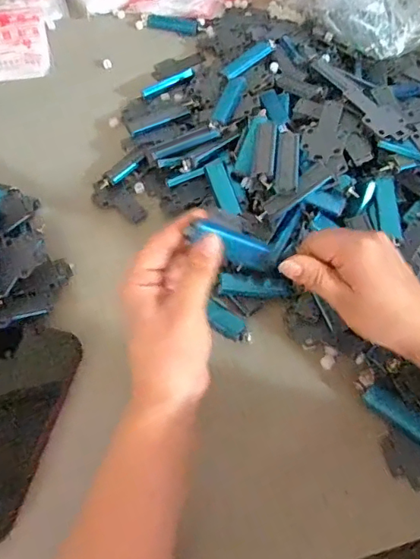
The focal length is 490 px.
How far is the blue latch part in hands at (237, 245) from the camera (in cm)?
36.4
